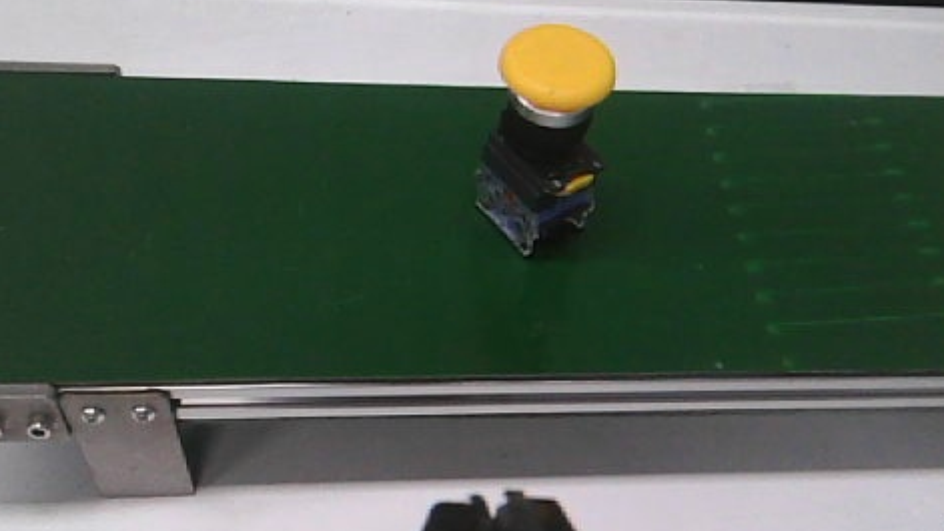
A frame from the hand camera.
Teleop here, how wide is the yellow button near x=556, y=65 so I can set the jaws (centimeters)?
3.6cm wide.
